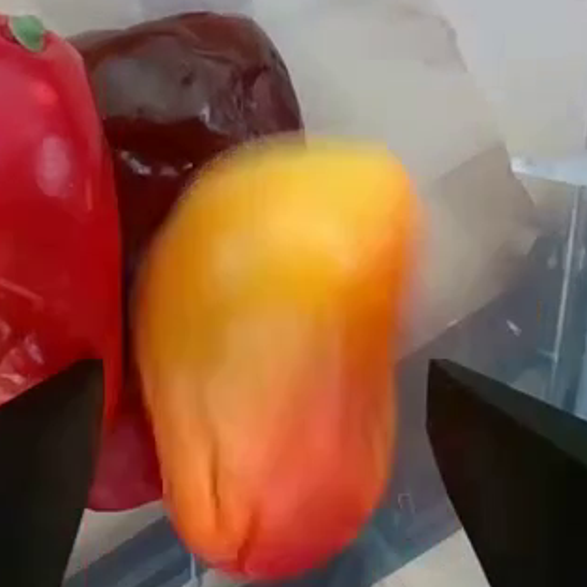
est. length of the orange-yellow mango-like fruit located at (268,294) - 9cm.
depth of the orange-yellow mango-like fruit located at (268,294) - 11cm.
the orange-yellow mango-like fruit located at (268,294) real width - 5cm.
